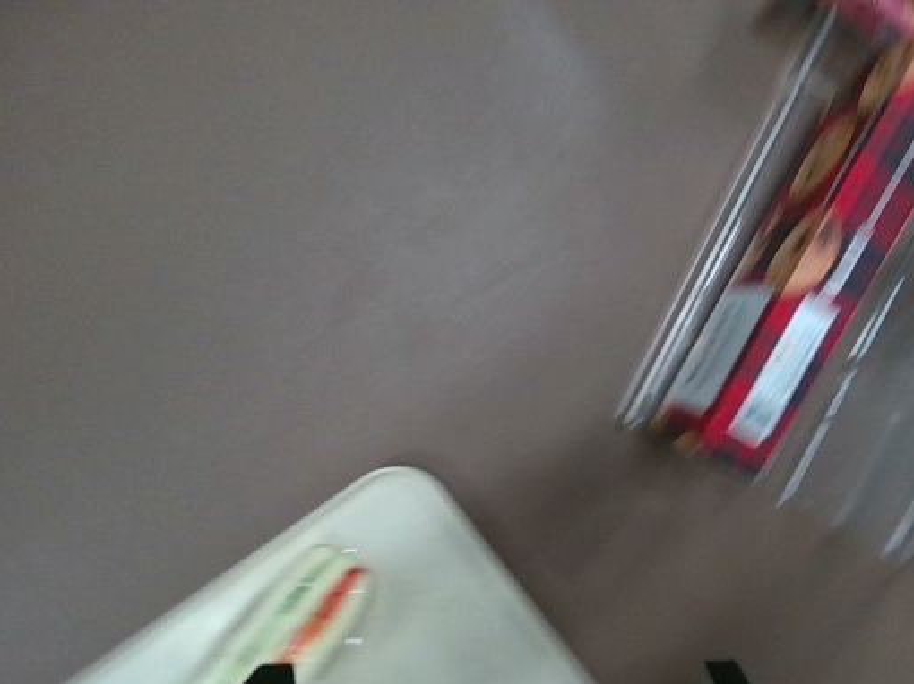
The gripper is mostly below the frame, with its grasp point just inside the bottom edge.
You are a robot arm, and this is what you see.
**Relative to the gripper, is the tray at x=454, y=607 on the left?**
yep

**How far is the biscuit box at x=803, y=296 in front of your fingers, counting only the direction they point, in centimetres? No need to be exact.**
about 20 centimetres

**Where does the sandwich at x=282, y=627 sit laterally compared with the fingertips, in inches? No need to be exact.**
left: 6 inches

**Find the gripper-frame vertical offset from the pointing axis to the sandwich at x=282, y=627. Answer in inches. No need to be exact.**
down: 4 inches

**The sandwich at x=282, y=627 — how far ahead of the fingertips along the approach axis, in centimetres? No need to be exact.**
about 28 centimetres

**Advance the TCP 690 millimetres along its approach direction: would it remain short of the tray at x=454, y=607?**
nope

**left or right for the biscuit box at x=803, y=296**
right

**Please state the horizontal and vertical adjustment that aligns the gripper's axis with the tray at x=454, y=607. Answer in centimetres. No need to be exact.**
left: 5 centimetres, then down: 10 centimetres

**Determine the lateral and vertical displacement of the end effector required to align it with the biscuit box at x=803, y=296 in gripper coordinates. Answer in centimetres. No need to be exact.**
right: 13 centimetres, then up: 10 centimetres

